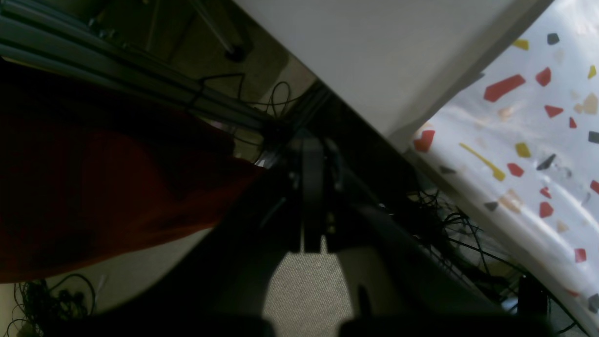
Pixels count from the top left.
**Next, the distance between the surface at (x=295, y=282) and the surface at (x=308, y=77). (Unit: inches) Just the number.**
32.5

**What is the distance between the camera and the surface at (x=333, y=13) in inches? Just the number.**
7.9

**What's the depth of the surface at (x=298, y=92) in this frame in inches? Just the number.**
42.6

**Say the depth of the surface at (x=295, y=282). (Unit: inches) Just the number.**
41.8

